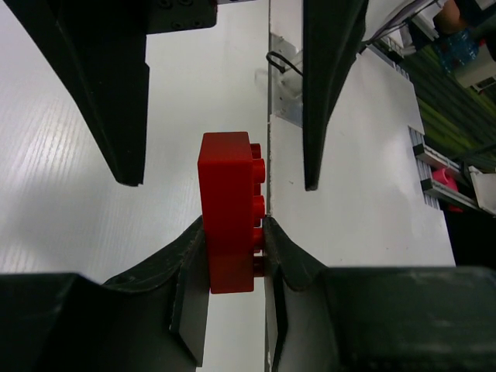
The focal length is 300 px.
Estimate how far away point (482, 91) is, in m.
4.108
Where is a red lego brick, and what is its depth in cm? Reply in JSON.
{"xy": [229, 211], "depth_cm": 11.5}
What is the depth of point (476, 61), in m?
3.524
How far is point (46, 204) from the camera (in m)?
0.297
